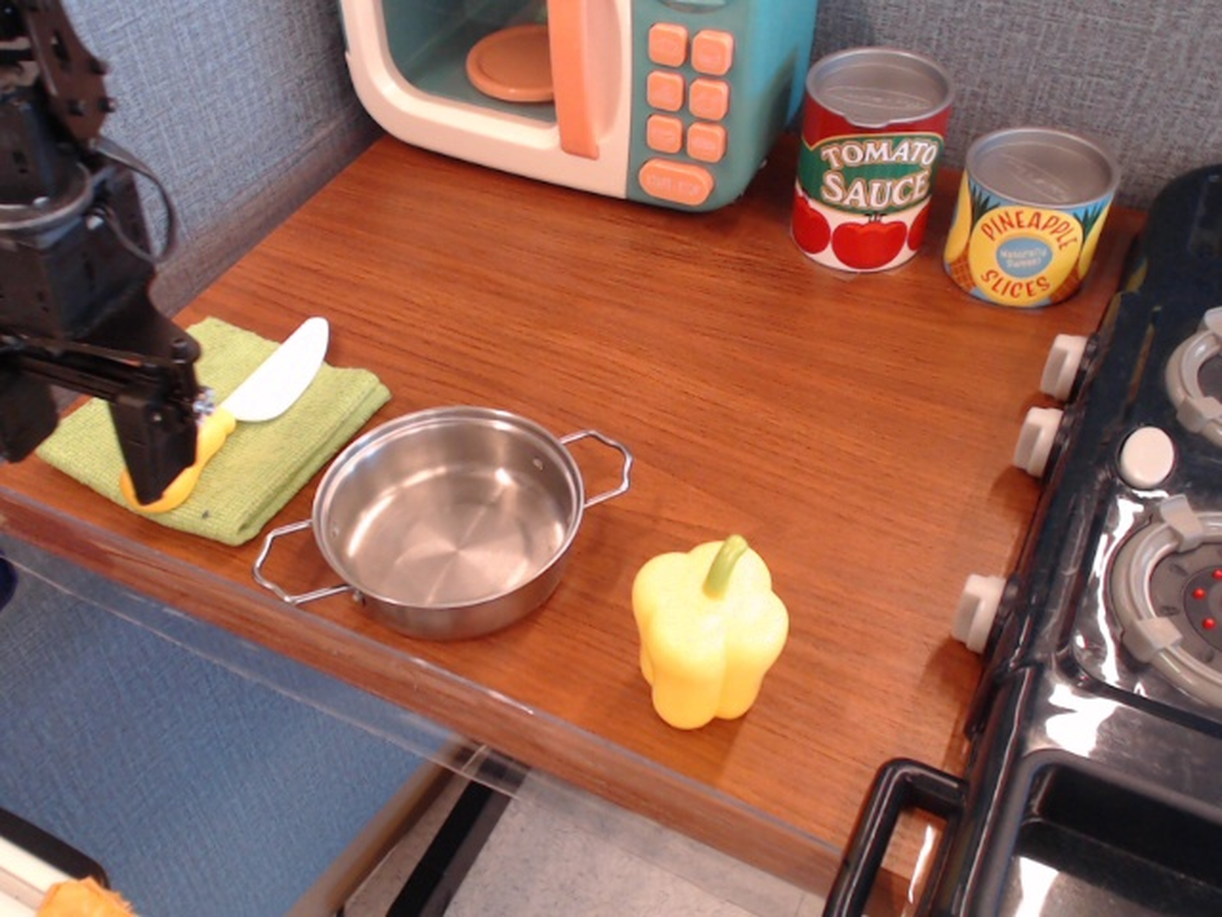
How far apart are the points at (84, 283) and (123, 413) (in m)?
0.04
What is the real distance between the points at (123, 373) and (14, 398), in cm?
5.4
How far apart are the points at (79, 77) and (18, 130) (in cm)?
2.6
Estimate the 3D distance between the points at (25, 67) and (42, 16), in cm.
2.2
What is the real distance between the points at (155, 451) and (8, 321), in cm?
5.9
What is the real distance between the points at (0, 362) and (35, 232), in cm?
7.3
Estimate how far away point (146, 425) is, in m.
0.37
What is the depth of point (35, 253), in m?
0.34
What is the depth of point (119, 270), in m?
0.38
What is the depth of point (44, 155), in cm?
32.9
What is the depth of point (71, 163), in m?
0.35
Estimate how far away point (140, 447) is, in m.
0.38
